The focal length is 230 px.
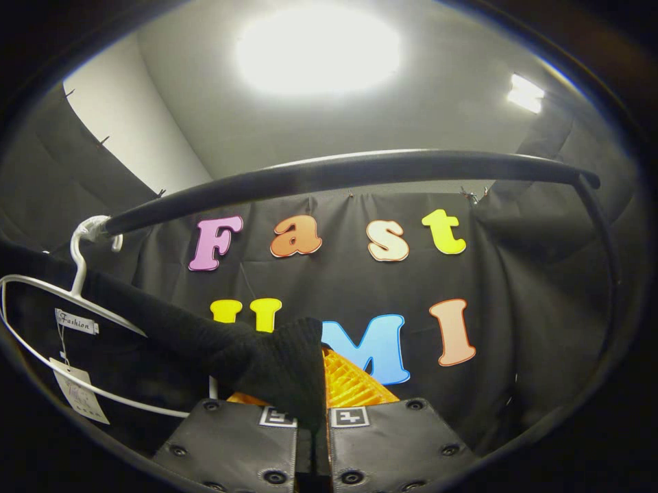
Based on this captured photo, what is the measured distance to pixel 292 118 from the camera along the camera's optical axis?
64.30 inches

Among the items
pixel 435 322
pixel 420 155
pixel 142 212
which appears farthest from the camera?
pixel 435 322

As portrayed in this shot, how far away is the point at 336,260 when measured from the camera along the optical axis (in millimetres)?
858

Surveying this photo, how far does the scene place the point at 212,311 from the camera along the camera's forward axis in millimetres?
719

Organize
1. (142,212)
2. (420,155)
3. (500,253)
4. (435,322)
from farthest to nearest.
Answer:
(500,253) > (435,322) > (142,212) > (420,155)

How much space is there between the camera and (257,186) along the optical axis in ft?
0.33

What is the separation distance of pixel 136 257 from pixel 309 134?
1808 millimetres

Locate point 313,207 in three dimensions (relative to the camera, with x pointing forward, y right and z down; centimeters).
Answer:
(108.1, -7.5, -22.0)

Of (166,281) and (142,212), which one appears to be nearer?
(142,212)

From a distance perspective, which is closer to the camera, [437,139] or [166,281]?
[166,281]

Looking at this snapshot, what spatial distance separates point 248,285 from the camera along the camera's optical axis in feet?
2.62

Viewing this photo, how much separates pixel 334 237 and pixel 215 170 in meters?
2.02

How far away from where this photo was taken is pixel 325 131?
1.78 metres

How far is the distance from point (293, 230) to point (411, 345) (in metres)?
0.72

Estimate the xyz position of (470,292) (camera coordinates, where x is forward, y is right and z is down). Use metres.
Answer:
(0.715, 0.559, 0.199)

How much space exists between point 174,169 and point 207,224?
1330 millimetres

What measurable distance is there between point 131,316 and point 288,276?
72.9 cm

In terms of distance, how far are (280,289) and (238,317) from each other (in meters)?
0.20

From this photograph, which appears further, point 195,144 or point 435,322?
point 195,144

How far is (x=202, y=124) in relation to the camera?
1553 millimetres

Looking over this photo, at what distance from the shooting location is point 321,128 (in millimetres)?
1746

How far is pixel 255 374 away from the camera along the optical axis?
0.270ft

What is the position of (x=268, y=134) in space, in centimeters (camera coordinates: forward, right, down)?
(178.2, -55.4, -121.7)
